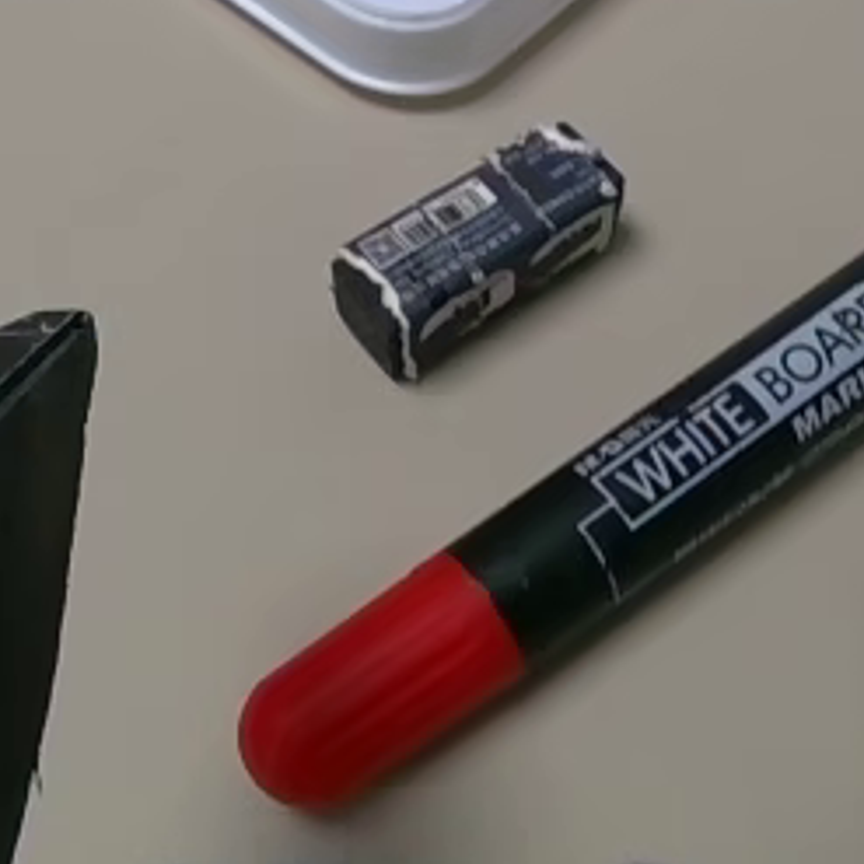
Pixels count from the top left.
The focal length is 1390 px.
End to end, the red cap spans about 3 centimeters.
